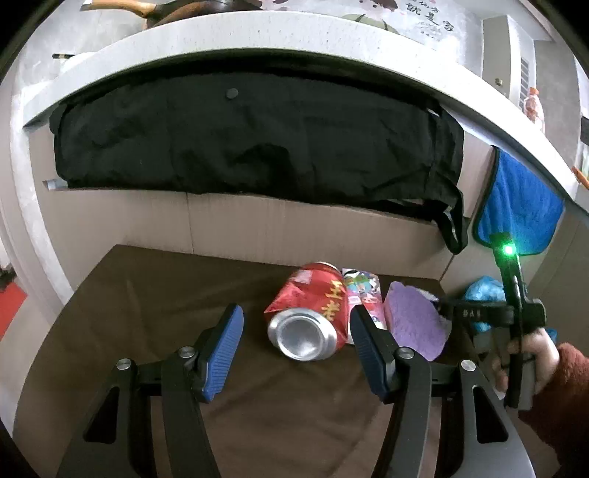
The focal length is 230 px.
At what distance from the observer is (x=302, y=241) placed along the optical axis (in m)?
0.32

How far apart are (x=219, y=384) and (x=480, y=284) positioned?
1.543 feet

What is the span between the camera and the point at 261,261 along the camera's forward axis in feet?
1.12

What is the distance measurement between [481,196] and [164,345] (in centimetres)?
47.2

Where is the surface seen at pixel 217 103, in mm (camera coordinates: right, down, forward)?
(-86, -160, 203)

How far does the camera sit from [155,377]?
0.06 meters

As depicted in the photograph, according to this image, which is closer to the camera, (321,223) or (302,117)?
(302,117)

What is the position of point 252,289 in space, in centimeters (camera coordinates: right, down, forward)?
(-5.4, 5.4, 28.4)

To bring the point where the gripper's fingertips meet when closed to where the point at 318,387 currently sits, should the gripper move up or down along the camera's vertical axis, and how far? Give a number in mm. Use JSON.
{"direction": "down", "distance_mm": 98}

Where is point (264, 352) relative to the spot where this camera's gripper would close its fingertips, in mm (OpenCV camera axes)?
(-31, 71, 82)

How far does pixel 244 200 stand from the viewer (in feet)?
0.94

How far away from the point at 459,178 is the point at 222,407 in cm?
39.6

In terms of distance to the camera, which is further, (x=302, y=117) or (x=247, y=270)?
(x=247, y=270)

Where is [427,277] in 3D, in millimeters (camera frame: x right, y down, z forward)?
(236, 52, 352)

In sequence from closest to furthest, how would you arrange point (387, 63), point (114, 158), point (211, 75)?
point (387, 63) → point (211, 75) → point (114, 158)

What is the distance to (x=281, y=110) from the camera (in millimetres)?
210

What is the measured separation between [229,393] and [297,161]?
24.7 cm

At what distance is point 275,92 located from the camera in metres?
0.20

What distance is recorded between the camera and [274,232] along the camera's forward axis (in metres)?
0.31

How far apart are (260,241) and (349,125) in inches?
7.69

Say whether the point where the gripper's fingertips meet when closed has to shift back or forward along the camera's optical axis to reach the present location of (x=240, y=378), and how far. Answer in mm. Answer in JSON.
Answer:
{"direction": "forward", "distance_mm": 52}

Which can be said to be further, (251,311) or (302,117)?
(251,311)

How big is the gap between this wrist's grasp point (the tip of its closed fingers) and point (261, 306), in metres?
0.14

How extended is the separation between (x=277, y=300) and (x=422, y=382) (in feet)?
0.62

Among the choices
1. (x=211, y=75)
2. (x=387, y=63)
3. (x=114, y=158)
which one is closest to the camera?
(x=387, y=63)

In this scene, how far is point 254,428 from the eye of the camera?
14.4 centimetres

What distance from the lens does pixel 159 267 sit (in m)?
0.29
